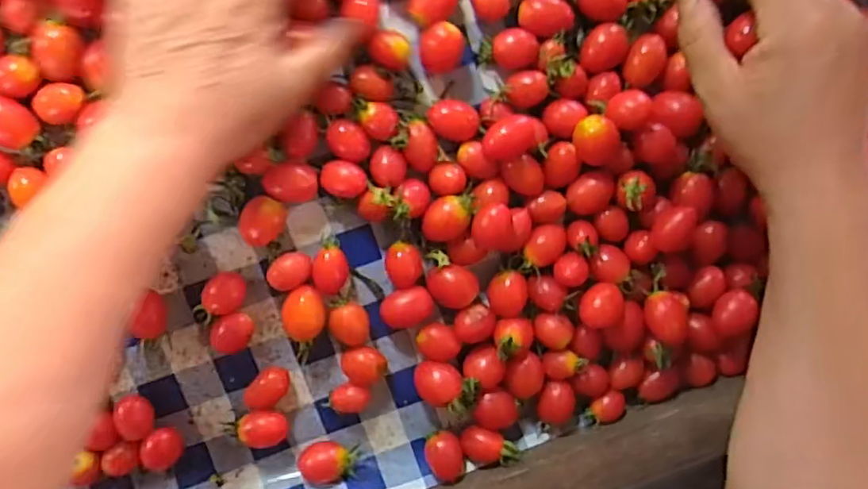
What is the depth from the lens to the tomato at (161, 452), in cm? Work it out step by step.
Edges: (139, 448), (184, 448)
Real size parallel to the image plane ≈ 2.8 cm
Apparent size = 184 - 139 = 45 px
Focal length ≈ 610 px
Distance = focal length × real size / apparent size = 610 × 2.8 / 45 = 38.0 cm
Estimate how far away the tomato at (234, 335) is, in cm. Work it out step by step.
Edges: (209, 333), (253, 333)
Real size parallel to the image plane ≈ 2.7 cm
Apparent size = 253 - 209 = 44 px
Distance = focal length × real size / apparent size = 610 × 2.7 / 44 = 37.4 cm
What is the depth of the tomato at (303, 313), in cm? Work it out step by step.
Edges: (303, 285), (303, 342)
Real size parallel to the image plane ≈ 3.6 cm
Apparent size = 342 - 285 = 57 px
Distance = focal length × real size / apparent size = 610 × 3.6 / 57 = 38.5 cm
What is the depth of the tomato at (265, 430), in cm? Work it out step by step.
Edges: (236, 429), (289, 429)
Real size parallel to the image plane ≈ 3.3 cm
Apparent size = 289 - 236 = 53 px
Distance = focal length × real size / apparent size = 610 × 3.3 / 53 = 38.0 cm
